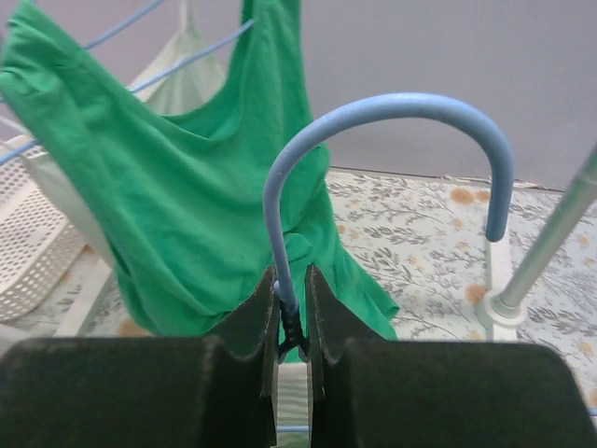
pixel (40, 25) camera distance	210 mm
viewer distance to pixel (449, 261)	566 mm
range to pixel (26, 76)	212 mm
camera depth of pixel (442, 191)	663 mm
pixel (281, 131) depth (from camera)	438 mm
pixel (52, 133) vs pixel (138, 254) closest	Pixel (52, 133)
range pixel (26, 76) to pixel (52, 133)	35 mm
